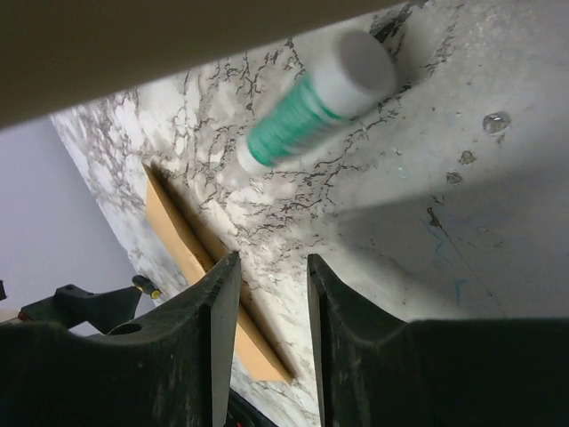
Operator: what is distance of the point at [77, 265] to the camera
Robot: 70 cm
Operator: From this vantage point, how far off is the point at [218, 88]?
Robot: 17 cm
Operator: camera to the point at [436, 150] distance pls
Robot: 10 cm
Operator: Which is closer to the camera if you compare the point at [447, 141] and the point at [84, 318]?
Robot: the point at [447, 141]
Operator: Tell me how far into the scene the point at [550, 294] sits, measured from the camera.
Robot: 9 cm
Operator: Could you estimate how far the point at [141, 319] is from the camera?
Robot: 8 cm
